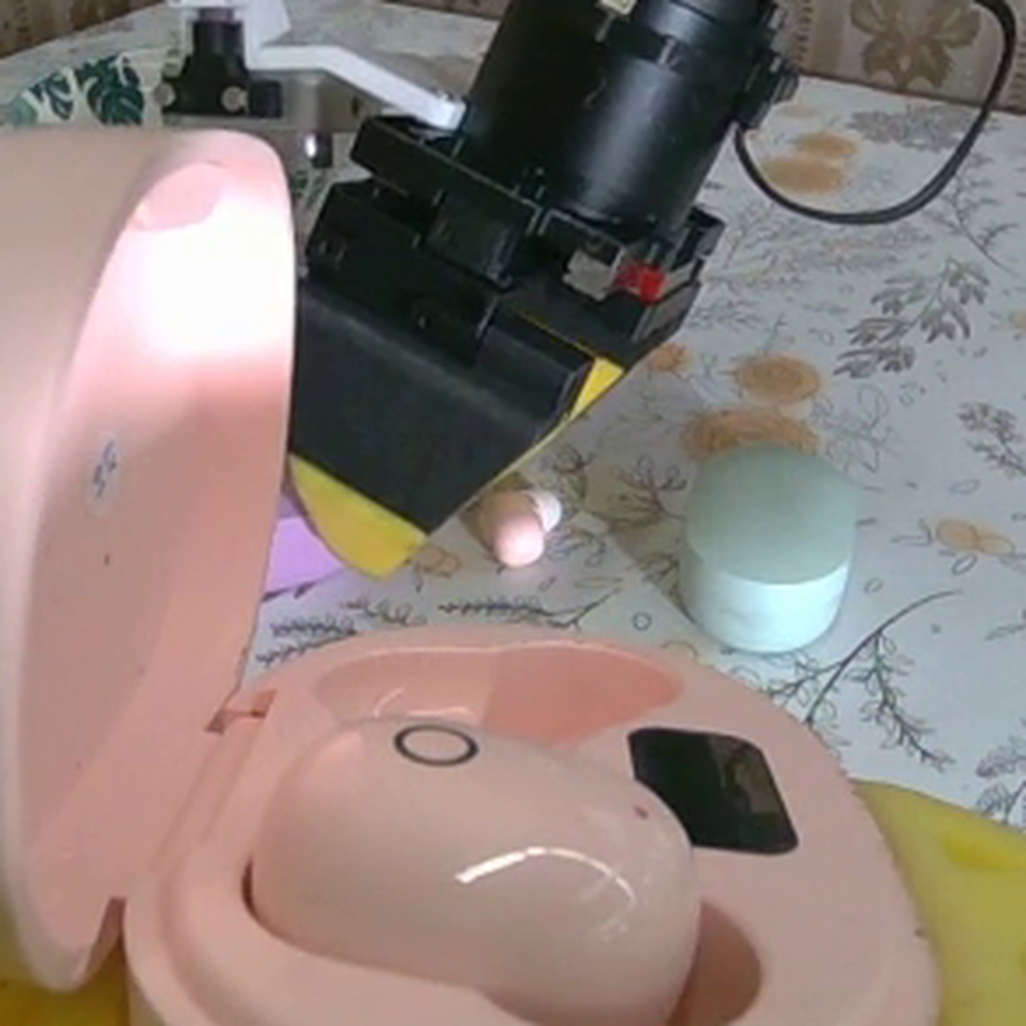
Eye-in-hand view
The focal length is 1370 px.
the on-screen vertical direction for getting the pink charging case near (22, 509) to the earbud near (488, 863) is down
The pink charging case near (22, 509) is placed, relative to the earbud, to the left in this shot.
